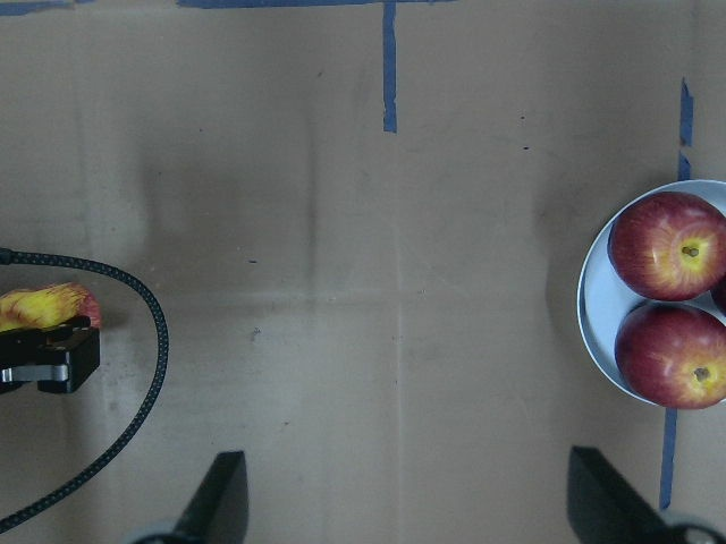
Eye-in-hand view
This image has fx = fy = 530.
From the middle of the image, which direction, right or left, should a sideways sweep go so that it reaches the border having never met the plate near <606, 299>?
Left.
If the image were rotated by two quarter turns, would the apple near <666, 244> sit on the left or right?
Left.
To bring the apple within the gripper's grasp, should the gripper travel toward the camera image's left side?
No.
